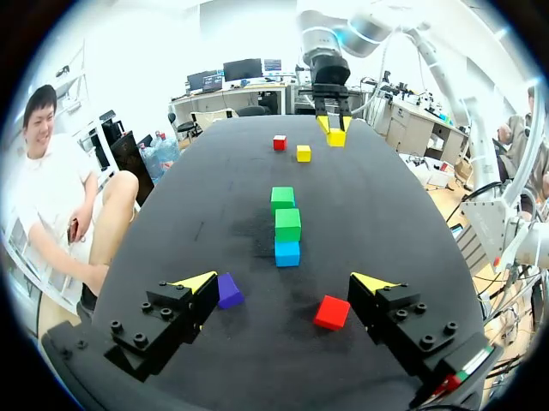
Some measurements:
[request] Which is the more distant of the red cube near [332, 312] and the loose yellow cube near [304, 153]?
[reply] the loose yellow cube
[request] So how far away from us is the purple cube near [229, 290] in this picture? (Unit: millimetres) Don't use digits.
[reply] one hundred eighty-four millimetres
[request] At what distance from the camera does the spot at [189, 119] appear? (Unit: millimetres) Don't use digits.
[reply] two thousand five hundred fifty-three millimetres
[request] Could you estimate how far the spot at [223, 101] is from the camera? (Unit: millimetres) Don't use digits.
[reply] two thousand five hundred forty-four millimetres
[request] What distance is the spot at [244, 201] from the camera at? (Unit: millimetres) Don't use digits.
[reply] three hundred twenty-nine millimetres
[request] Figure out whether the spot at [346, 170] or the spot at [220, 100] is nearer the camera.
[reply] the spot at [346, 170]
[request] Is the spot at [342, 141] nearer the camera than the spot at [405, 223] is? Return a boolean.
[reply] false
